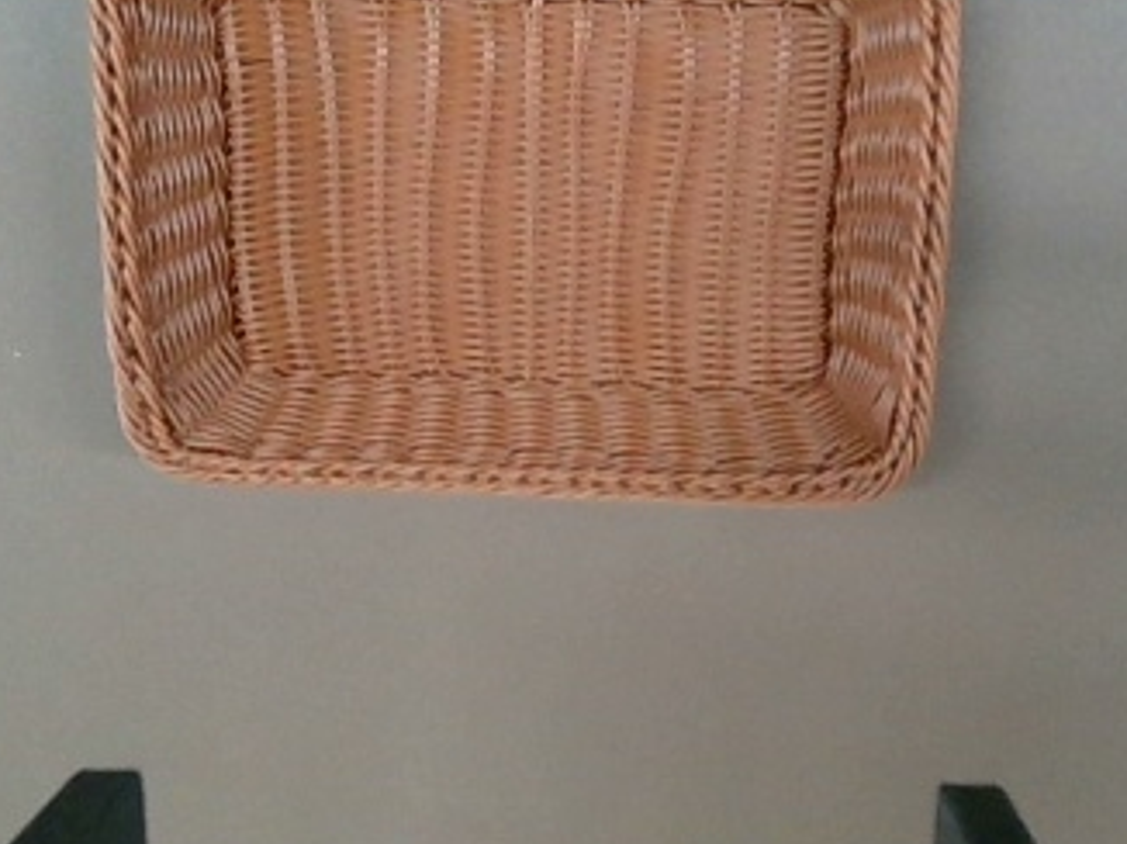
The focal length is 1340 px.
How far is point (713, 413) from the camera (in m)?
0.613
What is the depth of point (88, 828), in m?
0.134
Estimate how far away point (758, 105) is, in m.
0.596
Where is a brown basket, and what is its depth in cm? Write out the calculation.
Location: (503, 188)
Endpoints: (104, 178), (944, 207)
Size in the image = sqrt((944 - 104)^2 + (207 - 178)^2) = 841 px
Actual size ≈ 34.2 cm
Depth = focal length * actual size / size in the image = 1340 * 34.2 / 841 = 54.5 cm
